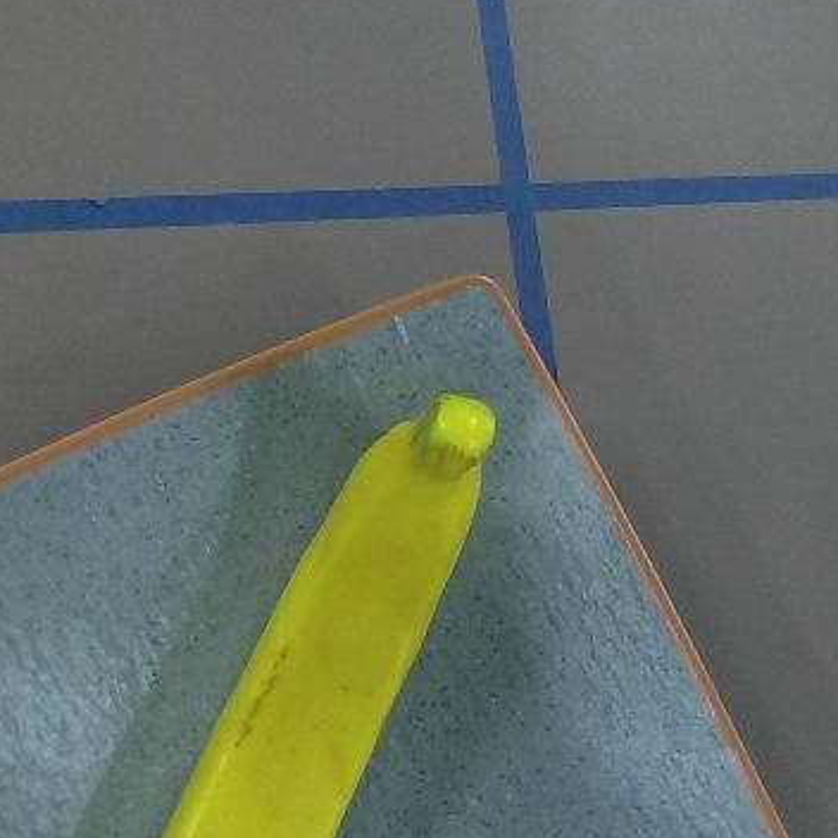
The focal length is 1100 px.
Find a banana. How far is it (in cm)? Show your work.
Position in the image: (258, 815)
Edge pixels: (259, 641), (394, 700)
Apparent size = √((394 - 259)² + (700 - 641)²) = 147 px
Actual size ≈ 3.6 cm
Distance from the camera = focal length · actual size / apparent size = 1100 · 3.6 / 147 = 26.9 cm
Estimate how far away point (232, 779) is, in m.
0.257
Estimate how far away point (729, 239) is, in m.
0.404
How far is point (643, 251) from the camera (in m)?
0.393
